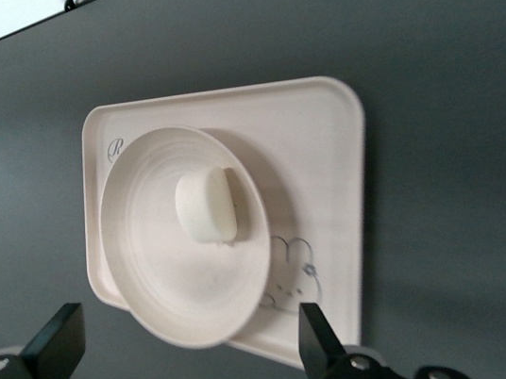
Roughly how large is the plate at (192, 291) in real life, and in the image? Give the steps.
Actual span ≈ 19.8 cm
Opposite edges: (161, 128), (210, 346)
Apparent span = √((210 - 161)² + (346 - 128)²) = 223 px
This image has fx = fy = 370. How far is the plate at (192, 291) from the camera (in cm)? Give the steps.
Distance = focal length × actual span / apparent span = 370 × 19.8 / 223 = 32.9 cm
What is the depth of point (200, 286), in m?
0.344
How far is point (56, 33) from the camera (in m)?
0.460
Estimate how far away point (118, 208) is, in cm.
39.4
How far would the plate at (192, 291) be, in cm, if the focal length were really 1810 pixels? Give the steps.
Distance = focal length × actual span / apparent span = 1810 × 19.8 / 223 = 160.7 cm
